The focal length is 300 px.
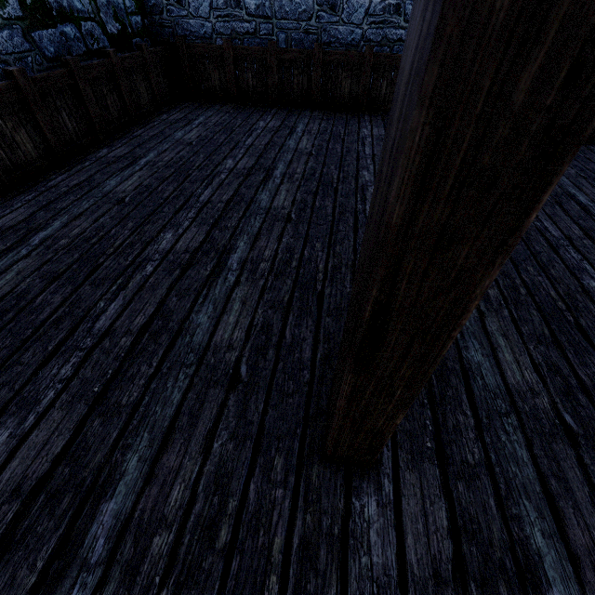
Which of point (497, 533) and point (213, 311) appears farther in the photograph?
point (213, 311)

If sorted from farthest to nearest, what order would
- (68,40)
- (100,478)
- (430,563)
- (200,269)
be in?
1. (68,40)
2. (200,269)
3. (100,478)
4. (430,563)

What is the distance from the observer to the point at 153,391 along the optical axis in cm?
184

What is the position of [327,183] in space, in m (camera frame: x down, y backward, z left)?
(-1.52, -3.98, -0.40)

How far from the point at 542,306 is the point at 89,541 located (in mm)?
3310

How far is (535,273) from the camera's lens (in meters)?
2.74

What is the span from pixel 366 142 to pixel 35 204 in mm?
4831

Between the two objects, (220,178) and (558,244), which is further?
(220,178)

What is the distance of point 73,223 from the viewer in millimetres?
3143

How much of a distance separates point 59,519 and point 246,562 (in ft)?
2.95

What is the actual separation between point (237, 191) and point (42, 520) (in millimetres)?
3369

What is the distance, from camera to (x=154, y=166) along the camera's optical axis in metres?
4.22

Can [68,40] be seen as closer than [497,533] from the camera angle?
No

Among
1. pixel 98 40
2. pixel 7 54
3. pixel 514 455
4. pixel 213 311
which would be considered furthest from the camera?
pixel 98 40

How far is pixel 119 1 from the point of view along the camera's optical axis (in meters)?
5.29

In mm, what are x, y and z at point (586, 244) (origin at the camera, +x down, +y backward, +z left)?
(-559, -3109, -3017)

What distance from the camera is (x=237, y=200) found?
11.8 feet

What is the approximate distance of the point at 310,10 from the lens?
5.61 m

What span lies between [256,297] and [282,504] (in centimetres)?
143

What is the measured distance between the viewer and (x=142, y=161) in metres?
4.35

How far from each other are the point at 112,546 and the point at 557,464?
7.39ft

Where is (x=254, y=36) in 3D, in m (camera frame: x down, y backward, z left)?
(-5.27, -6.01, 0.87)

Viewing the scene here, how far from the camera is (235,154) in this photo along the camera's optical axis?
15.1ft
